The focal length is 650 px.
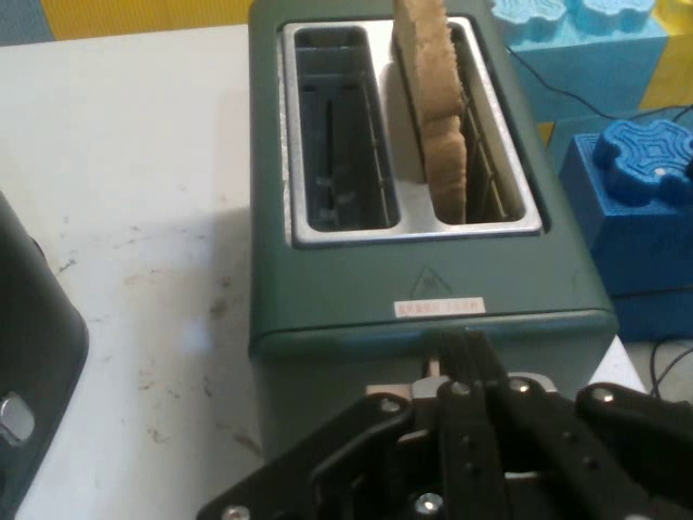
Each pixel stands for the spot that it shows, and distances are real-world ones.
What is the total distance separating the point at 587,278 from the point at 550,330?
0.084 feet

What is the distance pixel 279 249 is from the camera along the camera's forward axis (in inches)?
9.30

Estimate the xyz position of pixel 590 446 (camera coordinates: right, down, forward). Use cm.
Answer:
(4.1, 3.2, 11.1)

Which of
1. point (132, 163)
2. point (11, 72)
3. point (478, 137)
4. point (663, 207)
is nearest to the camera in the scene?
point (478, 137)

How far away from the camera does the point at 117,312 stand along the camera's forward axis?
0.40 m

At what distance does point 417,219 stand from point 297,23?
5.50 inches

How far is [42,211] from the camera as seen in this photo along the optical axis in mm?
457

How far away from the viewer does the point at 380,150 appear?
28.6cm

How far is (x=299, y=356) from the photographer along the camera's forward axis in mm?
217

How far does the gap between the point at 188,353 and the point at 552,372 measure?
0.730ft

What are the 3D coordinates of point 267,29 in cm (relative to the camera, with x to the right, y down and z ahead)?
(-3.9, -11.4, 32.7)

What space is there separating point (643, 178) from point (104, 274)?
0.67 m

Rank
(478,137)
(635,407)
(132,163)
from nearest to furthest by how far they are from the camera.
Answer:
(635,407) → (478,137) → (132,163)

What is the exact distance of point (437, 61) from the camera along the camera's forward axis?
236 mm

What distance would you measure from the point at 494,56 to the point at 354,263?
0.14m

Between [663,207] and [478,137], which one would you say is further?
[663,207]

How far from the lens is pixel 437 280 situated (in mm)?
229

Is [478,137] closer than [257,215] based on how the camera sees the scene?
No

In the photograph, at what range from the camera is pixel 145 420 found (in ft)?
1.18

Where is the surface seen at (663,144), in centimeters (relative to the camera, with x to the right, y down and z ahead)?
(41.1, -14.9, 86.0)

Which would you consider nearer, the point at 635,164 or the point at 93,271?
the point at 93,271

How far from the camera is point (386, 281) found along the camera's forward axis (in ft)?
0.75

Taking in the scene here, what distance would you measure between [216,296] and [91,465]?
0.394ft
